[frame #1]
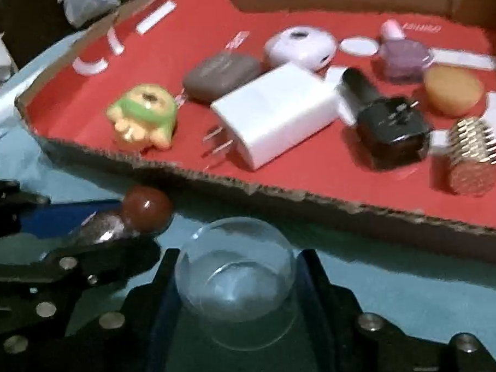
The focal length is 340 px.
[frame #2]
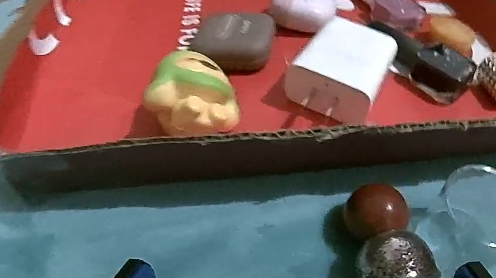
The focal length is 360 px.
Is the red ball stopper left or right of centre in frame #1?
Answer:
left
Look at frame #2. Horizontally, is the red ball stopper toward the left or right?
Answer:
right
